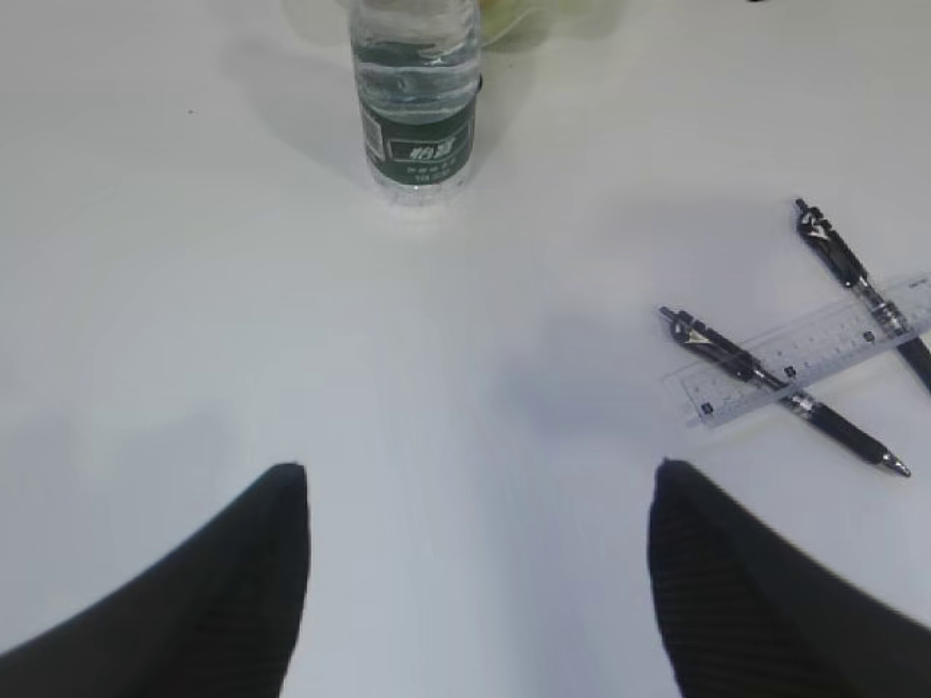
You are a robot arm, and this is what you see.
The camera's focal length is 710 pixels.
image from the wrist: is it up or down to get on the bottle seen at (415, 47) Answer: up
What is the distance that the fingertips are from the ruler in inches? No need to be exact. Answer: 13
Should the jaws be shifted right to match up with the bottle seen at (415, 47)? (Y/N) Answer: N
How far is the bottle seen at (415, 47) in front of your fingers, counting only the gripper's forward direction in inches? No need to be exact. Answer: 9
